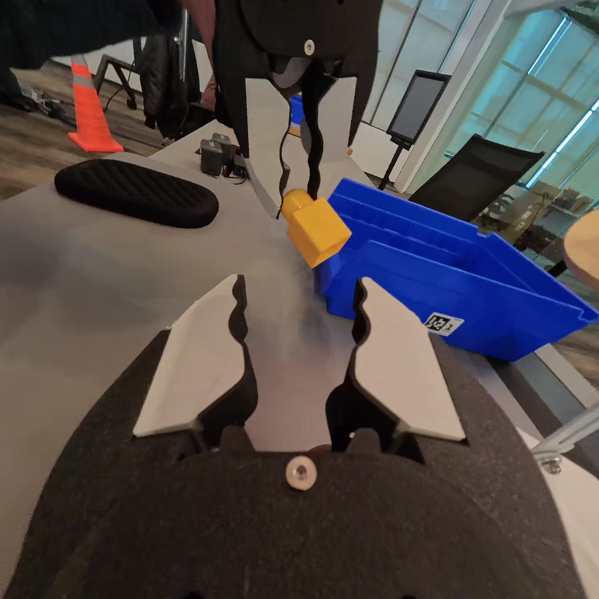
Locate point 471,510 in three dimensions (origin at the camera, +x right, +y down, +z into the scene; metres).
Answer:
(0.031, 0.038, 0.045)

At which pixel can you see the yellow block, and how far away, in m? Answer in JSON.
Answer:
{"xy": [316, 235], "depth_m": 0.186}

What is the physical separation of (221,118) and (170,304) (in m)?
0.156

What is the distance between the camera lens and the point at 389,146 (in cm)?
448.2

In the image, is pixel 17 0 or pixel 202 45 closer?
pixel 17 0

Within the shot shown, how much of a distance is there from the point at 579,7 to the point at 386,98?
2261 mm

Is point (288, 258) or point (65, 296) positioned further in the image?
point (288, 258)

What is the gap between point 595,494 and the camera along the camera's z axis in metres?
0.217

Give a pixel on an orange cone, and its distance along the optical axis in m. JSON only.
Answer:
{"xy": [89, 110], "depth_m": 1.919}

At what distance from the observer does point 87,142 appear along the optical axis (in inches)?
79.13

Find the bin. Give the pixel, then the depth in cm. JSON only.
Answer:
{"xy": [454, 291], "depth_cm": 25.1}

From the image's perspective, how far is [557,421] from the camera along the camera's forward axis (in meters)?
0.279

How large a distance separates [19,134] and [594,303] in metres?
6.253

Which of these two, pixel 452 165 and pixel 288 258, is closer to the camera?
pixel 288 258

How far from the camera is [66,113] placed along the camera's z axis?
2362 millimetres

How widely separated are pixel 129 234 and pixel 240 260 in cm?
12.5

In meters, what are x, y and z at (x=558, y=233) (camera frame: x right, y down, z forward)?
(4.252, -1.084, 4.129)

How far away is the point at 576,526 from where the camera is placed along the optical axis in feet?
0.614

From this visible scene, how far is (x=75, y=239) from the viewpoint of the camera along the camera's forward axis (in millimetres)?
253

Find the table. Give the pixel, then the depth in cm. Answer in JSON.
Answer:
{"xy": [97, 275], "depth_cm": 22.9}

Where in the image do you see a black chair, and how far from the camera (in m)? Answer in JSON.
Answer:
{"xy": [470, 181], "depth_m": 1.055}

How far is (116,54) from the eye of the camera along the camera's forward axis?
325.0 centimetres
